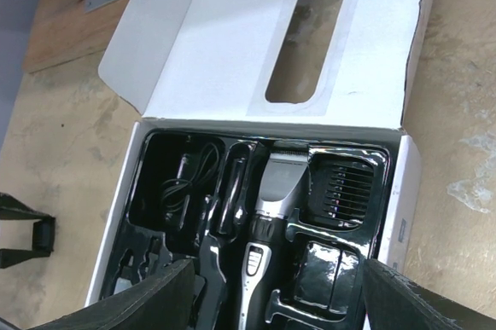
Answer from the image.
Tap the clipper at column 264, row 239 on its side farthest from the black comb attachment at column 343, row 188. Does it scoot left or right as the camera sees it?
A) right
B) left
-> A) right
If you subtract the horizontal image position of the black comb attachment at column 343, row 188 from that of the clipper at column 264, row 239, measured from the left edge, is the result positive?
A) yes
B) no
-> B) no
